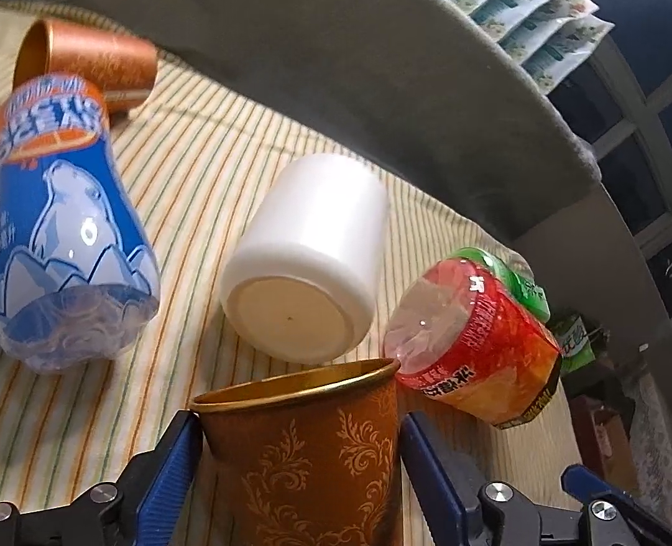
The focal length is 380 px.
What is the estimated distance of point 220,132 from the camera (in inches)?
10.87

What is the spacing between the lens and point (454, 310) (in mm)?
200

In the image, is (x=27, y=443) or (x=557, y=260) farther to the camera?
(x=557, y=260)

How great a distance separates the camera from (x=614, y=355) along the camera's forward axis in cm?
84.2

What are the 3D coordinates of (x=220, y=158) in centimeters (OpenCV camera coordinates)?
(-8.1, -8.3, 25.7)

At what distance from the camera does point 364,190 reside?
19.9 cm

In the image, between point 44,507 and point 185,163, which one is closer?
point 44,507

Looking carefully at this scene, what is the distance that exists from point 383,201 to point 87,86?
0.168m

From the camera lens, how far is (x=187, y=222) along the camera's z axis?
20.7 cm

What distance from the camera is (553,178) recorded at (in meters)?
0.475

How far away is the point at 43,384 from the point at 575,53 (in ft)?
2.506

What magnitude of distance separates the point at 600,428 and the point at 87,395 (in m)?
0.925

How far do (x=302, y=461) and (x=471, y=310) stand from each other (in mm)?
129

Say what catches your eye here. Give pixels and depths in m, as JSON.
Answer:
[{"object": "white jar", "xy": [309, 272], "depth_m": 0.147}, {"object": "upright cup", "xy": [309, 489], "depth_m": 0.090}]

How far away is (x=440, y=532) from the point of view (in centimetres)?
7.1

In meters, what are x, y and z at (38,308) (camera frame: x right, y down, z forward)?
(-0.084, 0.008, 0.084)

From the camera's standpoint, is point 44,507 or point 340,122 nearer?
point 44,507

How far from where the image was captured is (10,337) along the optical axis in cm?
8.3
